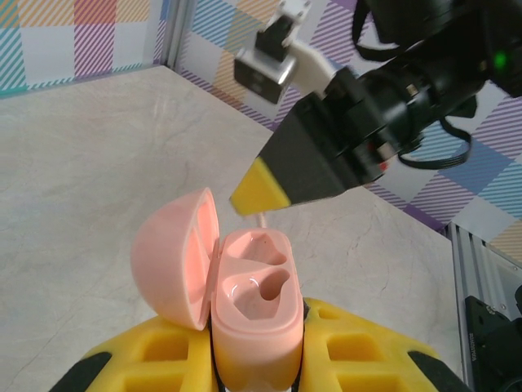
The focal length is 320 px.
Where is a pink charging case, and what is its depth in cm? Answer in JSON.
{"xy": [254, 327], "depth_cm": 6.2}
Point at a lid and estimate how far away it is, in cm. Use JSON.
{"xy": [175, 257], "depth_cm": 6.0}
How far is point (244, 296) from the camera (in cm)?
7.5
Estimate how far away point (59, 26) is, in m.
0.498
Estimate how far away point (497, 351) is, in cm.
39.6
